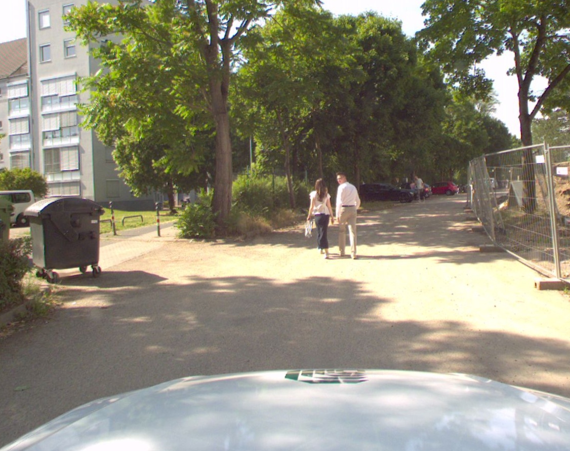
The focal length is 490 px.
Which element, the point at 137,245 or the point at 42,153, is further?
the point at 42,153

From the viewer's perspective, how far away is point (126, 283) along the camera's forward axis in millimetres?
8476

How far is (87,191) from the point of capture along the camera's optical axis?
43271mm

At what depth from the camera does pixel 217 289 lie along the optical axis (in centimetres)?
769

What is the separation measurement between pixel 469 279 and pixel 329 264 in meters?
2.87

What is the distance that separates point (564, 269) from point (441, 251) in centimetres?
290

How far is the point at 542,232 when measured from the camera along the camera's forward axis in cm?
1175

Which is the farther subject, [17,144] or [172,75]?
[17,144]

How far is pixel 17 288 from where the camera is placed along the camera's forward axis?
6.56 metres

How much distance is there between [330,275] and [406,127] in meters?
20.9

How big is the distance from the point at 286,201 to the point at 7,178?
28.8 metres

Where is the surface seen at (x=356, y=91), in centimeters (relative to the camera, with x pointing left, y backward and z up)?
(-359, -2371, 656)

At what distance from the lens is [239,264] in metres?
9.92

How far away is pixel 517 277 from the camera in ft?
24.2

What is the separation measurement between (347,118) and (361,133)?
4315mm

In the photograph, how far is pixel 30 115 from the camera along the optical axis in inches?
1800

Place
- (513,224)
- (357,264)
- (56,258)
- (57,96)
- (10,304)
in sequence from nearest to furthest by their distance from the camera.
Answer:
(10,304) < (56,258) < (357,264) < (513,224) < (57,96)

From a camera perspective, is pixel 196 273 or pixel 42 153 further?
pixel 42 153

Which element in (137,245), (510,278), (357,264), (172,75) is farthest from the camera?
(172,75)

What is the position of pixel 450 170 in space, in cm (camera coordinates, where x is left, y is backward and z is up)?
(-2235, -6413, 736)

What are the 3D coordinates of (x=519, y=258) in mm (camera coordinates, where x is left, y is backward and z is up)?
(-4354, -8880, -584)

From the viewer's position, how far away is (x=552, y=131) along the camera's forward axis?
65.6 m

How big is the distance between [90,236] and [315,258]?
4.31m
